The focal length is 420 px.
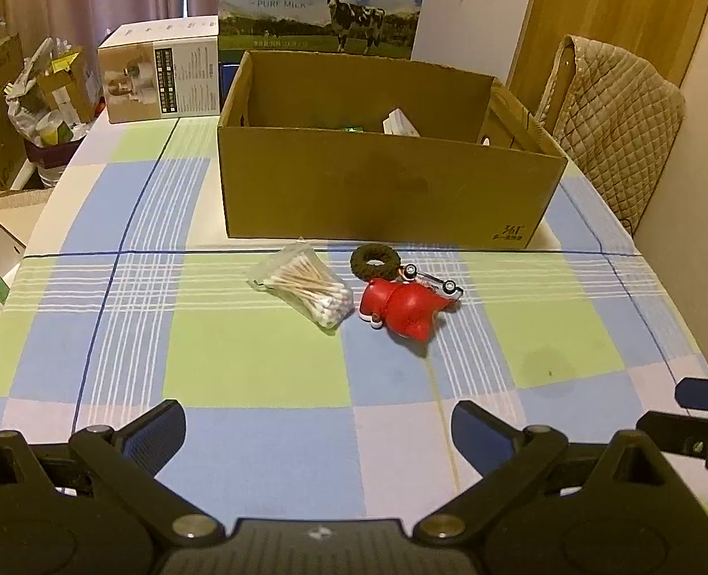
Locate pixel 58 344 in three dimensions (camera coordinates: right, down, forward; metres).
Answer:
(-0.255, 0.048, 0.300)

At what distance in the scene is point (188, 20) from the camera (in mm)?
522

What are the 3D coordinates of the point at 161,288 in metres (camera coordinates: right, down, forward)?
(-0.175, 0.000, 0.360)

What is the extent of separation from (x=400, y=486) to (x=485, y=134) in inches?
18.30

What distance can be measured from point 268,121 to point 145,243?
0.24 meters

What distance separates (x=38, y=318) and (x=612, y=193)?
1.12 m

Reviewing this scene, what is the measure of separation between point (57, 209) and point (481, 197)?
0.47m

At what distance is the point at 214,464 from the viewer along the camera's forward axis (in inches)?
10.36

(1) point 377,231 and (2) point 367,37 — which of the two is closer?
(1) point 377,231

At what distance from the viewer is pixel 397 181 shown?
37.4cm

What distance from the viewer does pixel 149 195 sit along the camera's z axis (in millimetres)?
441

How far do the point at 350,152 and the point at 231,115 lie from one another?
11.4 centimetres

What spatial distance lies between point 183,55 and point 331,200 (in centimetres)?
33.5

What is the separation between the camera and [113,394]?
283 mm

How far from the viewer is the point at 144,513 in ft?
0.19

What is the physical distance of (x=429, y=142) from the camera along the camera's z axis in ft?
1.12

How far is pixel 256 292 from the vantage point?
37.2 centimetres

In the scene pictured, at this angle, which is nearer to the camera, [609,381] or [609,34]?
[609,381]

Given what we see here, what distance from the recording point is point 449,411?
12.51 inches

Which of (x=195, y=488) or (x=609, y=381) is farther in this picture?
(x=609, y=381)

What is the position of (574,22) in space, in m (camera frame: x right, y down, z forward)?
(0.456, -0.532, 0.645)

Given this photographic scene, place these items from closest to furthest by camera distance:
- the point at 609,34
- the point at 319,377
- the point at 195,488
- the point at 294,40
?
the point at 195,488, the point at 319,377, the point at 294,40, the point at 609,34

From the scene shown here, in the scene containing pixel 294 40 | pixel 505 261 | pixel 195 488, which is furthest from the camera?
pixel 294 40
